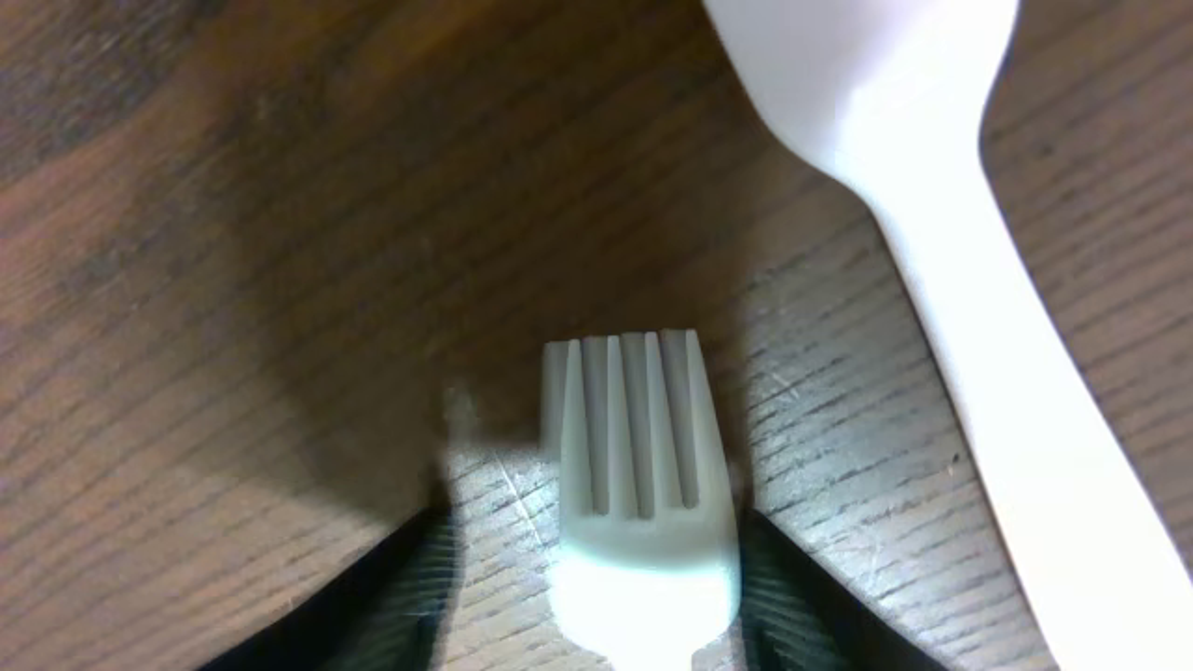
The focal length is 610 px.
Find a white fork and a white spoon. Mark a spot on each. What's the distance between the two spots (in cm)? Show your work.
White fork: at (644, 575), depth ≈ 8.2 cm
White spoon: at (867, 73), depth ≈ 6.5 cm
Difference across the image ≈ 6.5 cm
Depth difference = 8.2 - 6.5 = 1.7 cm
Distance = √(difference across the image² + depth difference²) = √(6.5² + 1.7²) = 6.7 cm
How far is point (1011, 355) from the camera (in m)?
0.082
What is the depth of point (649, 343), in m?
0.080
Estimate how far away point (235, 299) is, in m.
0.080
